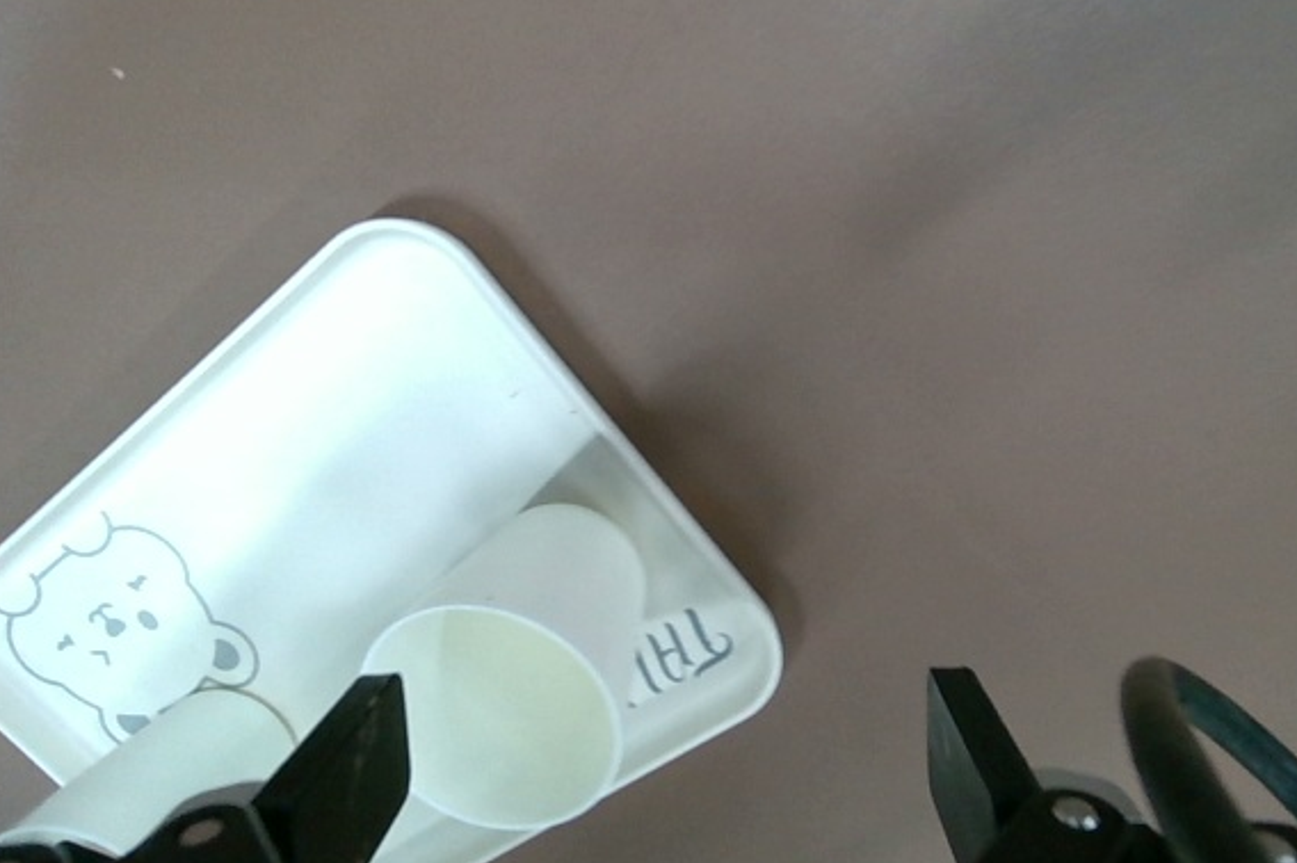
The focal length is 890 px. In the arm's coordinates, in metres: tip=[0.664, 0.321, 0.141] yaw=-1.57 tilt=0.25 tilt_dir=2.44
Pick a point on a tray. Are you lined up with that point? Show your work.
Tray: at (387, 409)
Going straight down, the gripper lands at: (754, 415)
Offset right in the image ≈ -0.130 m
Offset up in the image ≈ -0.002 m
Image right, in the arm's axes = (cos(yaw), sin(yaw)) = (cos(-1.57), sin(-1.57)) = (0.001, -1.000)
Image up, in the arm's axes = (-sin(yaw), cos(yaw)) = (1.000, 0.001)
Move = offset right × image right + offset up × image up = -0.130 × (0.001, -1.000) + (-0.002) × (1.000, 0.001) = (-0.002, 0.130) m
New position = tip + move = (0.664, 0.321) + (-0.002, 0.130) = (0.662, 0.451) m
Distance to move = √((-0.002)² + 0.130²) = 0.130 m
Lined up (within 0.02 m)? 0.130 ≥ 0.02, so no
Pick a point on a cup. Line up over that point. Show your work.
Cup: at (220, 740)
Going straight down, the gripper lands at: (754, 415)
Offset right in the image ≈ -0.207 m
Offset up in the image ≈ -0.134 m
Image right, in the arm's axes = (cos(yaw), sin(yaw)) = (cos(-1.57), sin(-1.57)) = (0.001, -1.000)
Image up, in the arm's axes = (-sin(yaw), cos(yaw)) = (1.000, 0.001)
Move = offset right × image right + offset up × image up = -0.207 × (0.001, -1.000) + (-0.134) × (1.000, 0.001) = (-0.134, 0.207) m
New position = tip + move = (0.664, 0.321) + (-0.134, 0.207) = (0.530, 0.528) m
Distance to move = √((-0.134)² + 0.207²) = 0.247 m
Lined up to begin with (within 0.02 m)? 0.247 ≥ 0.02, so no
